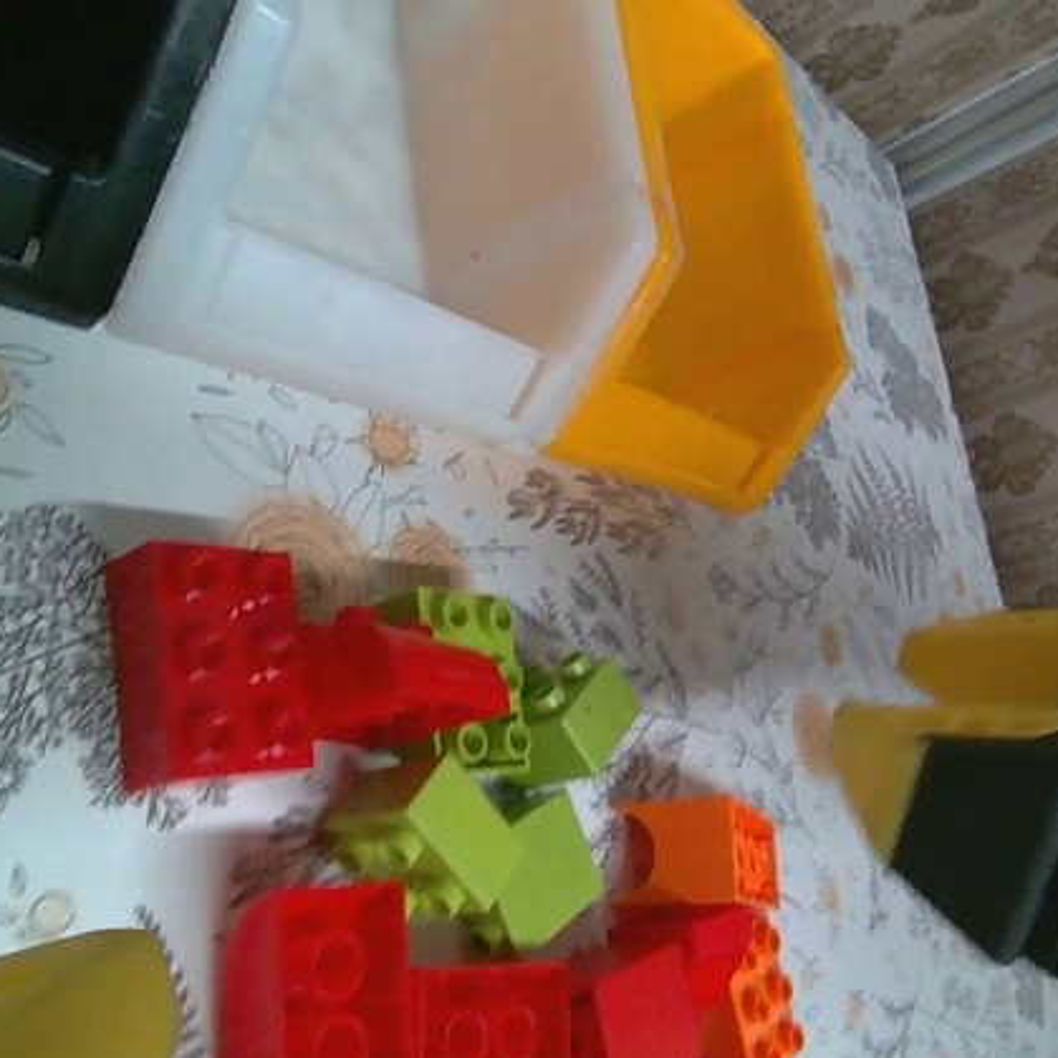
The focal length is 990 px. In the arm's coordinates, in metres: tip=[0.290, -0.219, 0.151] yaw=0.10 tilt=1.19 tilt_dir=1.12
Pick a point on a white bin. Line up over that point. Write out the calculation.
White bin: at (405, 215)
Where the gripper would land: (28, 1028)
Error right in the picture ≈ 0.046 m
Error up in the picture ≈ 0.230 m
Picture right, in the arm's axes = (cos(yaw), sin(yaw)) = (cos(0.10), sin(0.10)) = (0.995, 0.100)
Picture up, in the arm's axes = (-sin(yaw), cos(yaw)) = (-0.100, 0.995)
Move = error right × picture right + error up × picture up = 0.046 × (0.995, 0.100) + 0.230 × (-0.100, 0.995) = (0.023, 0.233) m
New position = tip + move = (0.290, -0.219) + (0.023, 0.233) = (0.313, 0.014) m
Length of the move = √(0.023² + 0.233²) = 0.234 m
Lined up before the move (within 0.02 m)? 0.234 ≥ 0.02, so no
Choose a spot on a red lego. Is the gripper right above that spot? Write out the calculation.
Red lego: at (203, 617)
Where the gripper would land: (28, 1028)
Error right in the picture ≈ 0.005 m
Error up in the picture ≈ 0.075 m
Picture right, in the arm's axes = (cos(yaw), sin(yaw)) = (cos(0.10), sin(0.10)) = (0.995, 0.100)
Picture up, in the arm's axes = (-sin(yaw), cos(yaw)) = (-0.100, 0.995)
Move = error right × picture right + error up × picture up = 0.005 × (0.995, 0.100) + 0.075 × (-0.100, 0.995) = (-0.003, 0.075) m
New position = tip + move = (0.290, -0.219) + (-0.003, 0.075) = (0.287, -0.144) m
Length of the move = √((-0.003)² + 0.075²) = 0.075 m
Lined up (within 0.02 m)? 0.075 ≥ 0.02, so no
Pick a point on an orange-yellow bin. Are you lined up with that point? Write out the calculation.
Orange-yellow bin: at (758, 385)
Where the gripper would land: (28, 1028)
Error right in the picture ≈ 0.180 m
Error up in the picture ≈ 0.228 m
Picture right, in the arm's axes = (cos(yaw), sin(yaw)) = (cos(0.10), sin(0.10)) = (0.995, 0.100)
Picture up, in the arm's axes = (-sin(yaw), cos(yaw)) = (-0.100, 0.995)
Move = error right × picture right + error up × picture up = 0.180 × (0.995, 0.100) + 0.228 × (-0.100, 0.995) = (0.156, 0.245) m
New position = tip + move = (0.290, -0.219) + (0.156, 0.245) = (0.446, 0.026) m
Length of the move = √(0.156² + 0.245²) = 0.290 m
Lined up (within 0.02 m)? 0.290 ≥ 0.02, so no
